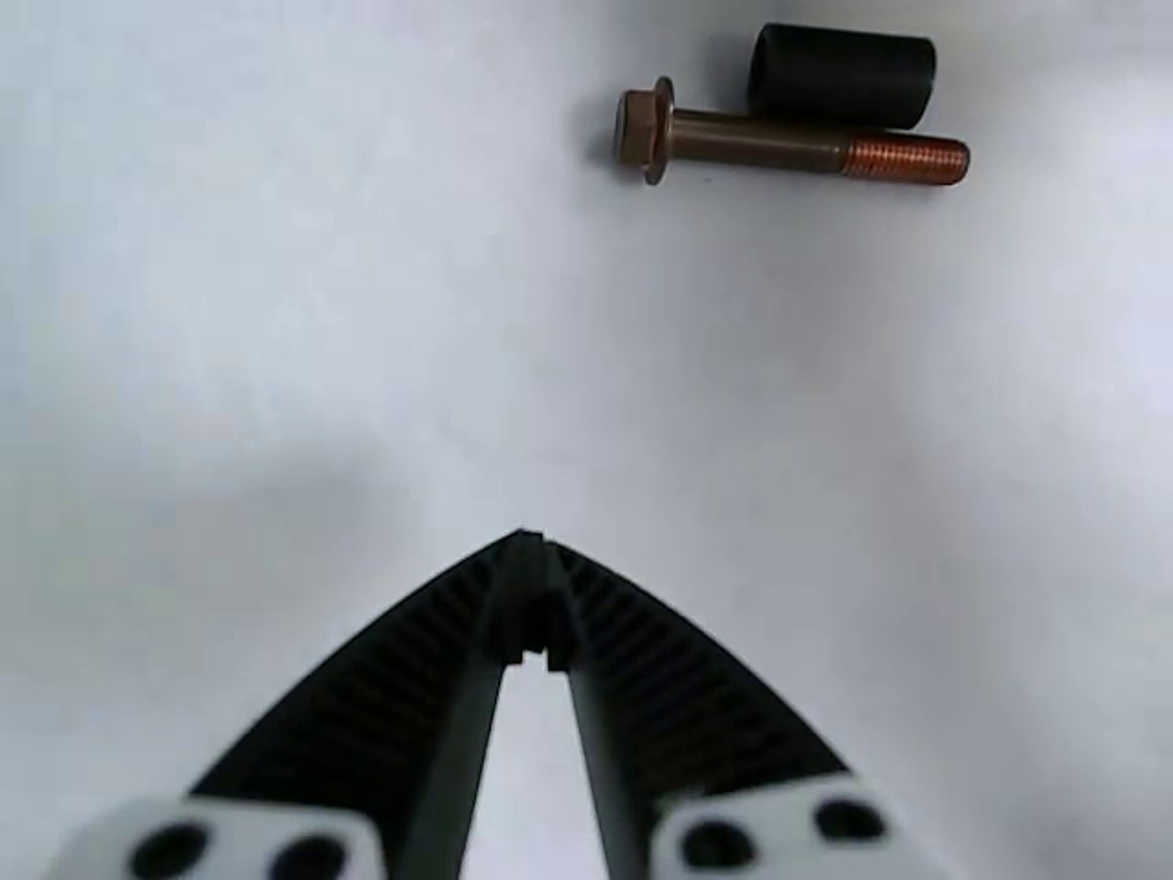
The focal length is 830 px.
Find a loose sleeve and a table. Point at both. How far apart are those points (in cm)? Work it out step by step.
Loose sleeve: pixel (842, 74), depth ≈ 16.4 cm
Table: pixel (220, 277), depth ≈ 16.8 cm
Gap in the image plane ≈ 13.0 cm
Depth gap = 16.8 − 16.4 = 0.4 cm
Straight-line distance = √(gap in the image plane² + depth gap²) = √(13.0² + 0.4²) = 13.0 cm
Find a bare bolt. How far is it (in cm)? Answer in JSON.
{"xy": [790, 145], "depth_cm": 16.7}
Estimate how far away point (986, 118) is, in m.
0.182
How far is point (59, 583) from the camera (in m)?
0.162
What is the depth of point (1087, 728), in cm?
17.5
